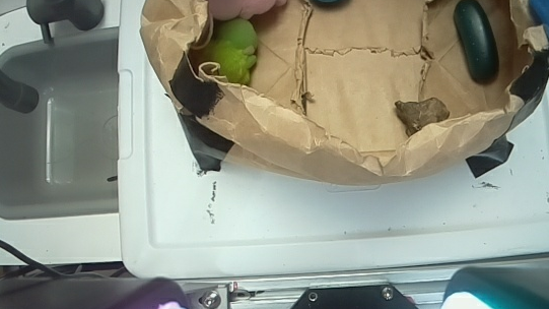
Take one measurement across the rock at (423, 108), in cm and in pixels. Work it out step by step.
Physical size ≈ 3.4 cm
Opposite edges: (400, 119), (440, 101)
Size in pixels = sqrt((440 - 400)^2 + (119 - 101)^2) = 44 px
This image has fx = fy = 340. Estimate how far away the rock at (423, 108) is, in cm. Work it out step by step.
Distance from the camera = focal length * physical size / size in pixels = 340 * 3.4 / 44 = 26.3 cm
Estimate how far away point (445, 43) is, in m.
0.294
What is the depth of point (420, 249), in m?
0.287
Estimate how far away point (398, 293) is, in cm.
26.9
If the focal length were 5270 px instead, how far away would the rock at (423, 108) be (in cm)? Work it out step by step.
Distance from the camera = focal length * physical size / size in pixels = 5270 * 3.4 / 44 = 407.2 cm
